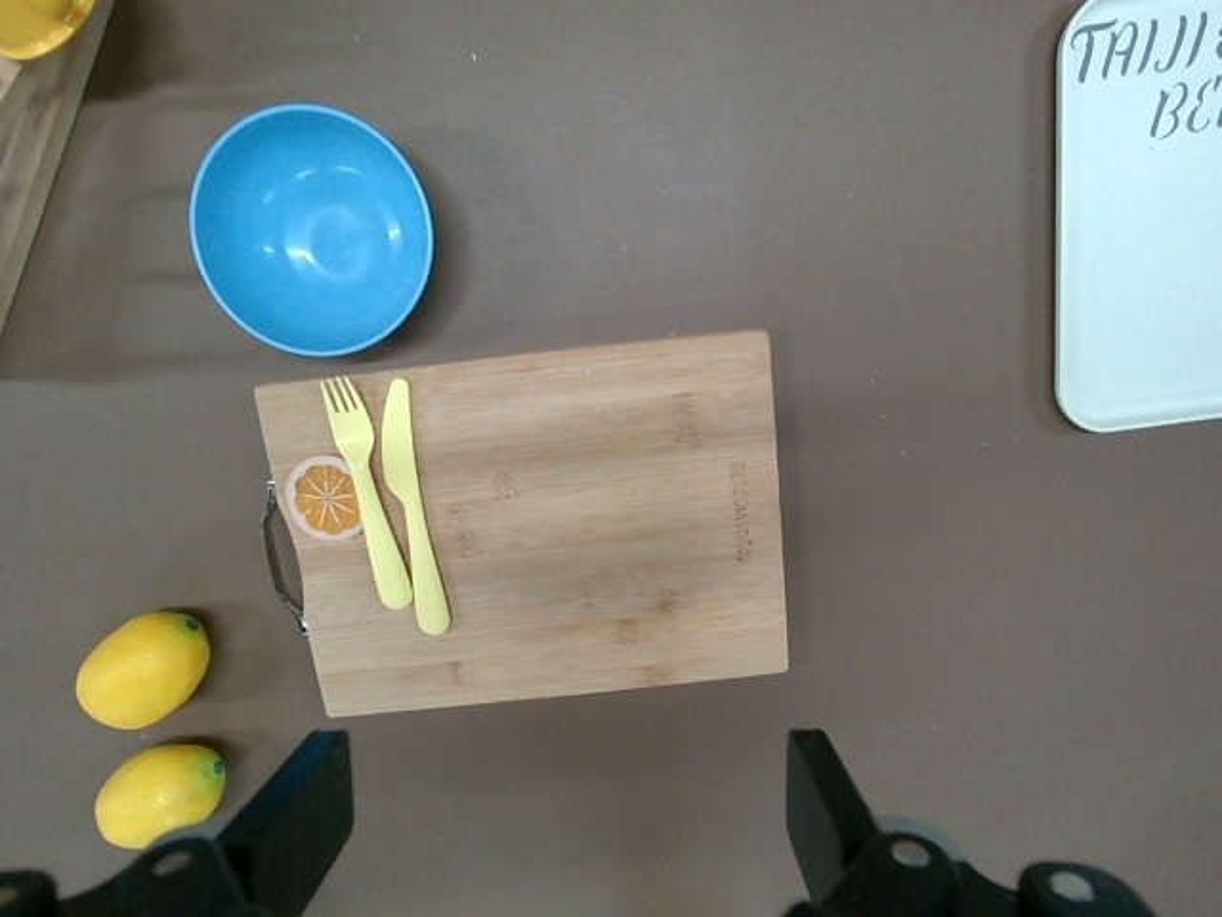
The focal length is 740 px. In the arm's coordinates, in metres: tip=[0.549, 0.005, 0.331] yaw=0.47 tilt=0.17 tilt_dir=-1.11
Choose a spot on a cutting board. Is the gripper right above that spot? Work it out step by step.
Cutting board: at (600, 478)
Spot straight below the gripper: (601, 434)
Gap right in the image ≈ -0.001 m
Gap up in the image ≈ -0.029 m
Image right, in the arm's axes = (cos(yaw), sin(yaw)) = (cos(0.47), sin(0.47)) = (0.892, 0.453)
Image up, in the arm's axes = (-sin(yaw), cos(yaw)) = (-0.453, 0.892)
Move = gap right × image right + gap up × image up = -0.001 × (0.892, 0.453) + (-0.029) × (-0.453, 0.892) = (0.012, -0.026) m
Target = tip + move = (0.549, 0.005) + (0.012, -0.026) = (0.561, -0.021) m
Length of the move = √(0.012² + (-0.026)²) = 0.029 m
Lined up (within 0.02 m)? 0.029 ≥ 0.02, so no
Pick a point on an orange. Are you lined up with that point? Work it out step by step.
Orange: at (325, 511)
Spot straight below the gripper: (601, 434)
Gap right in the image ≈ -0.181 m
Gap up in the image ≈ -0.046 m
Image right, in the arm's axes = (cos(yaw), sin(yaw)) = (cos(0.47), sin(0.47)) = (0.892, 0.453)
Image up, in the arm's axes = (-sin(yaw), cos(yaw)) = (-0.453, 0.892)
Move = gap right × image right + gap up × image up = -0.181 × (0.892, 0.453) + (-0.046) × (-0.453, 0.892) = (-0.141, -0.123) m
Target = tip + move = (0.549, 0.005) + (-0.141, -0.123) = (0.408, -0.118) m
Length of the move = √((-0.141)² + (-0.123)²) = 0.187 m
Lined up (within 0.02 m)? 0.187 ≥ 0.02, so no
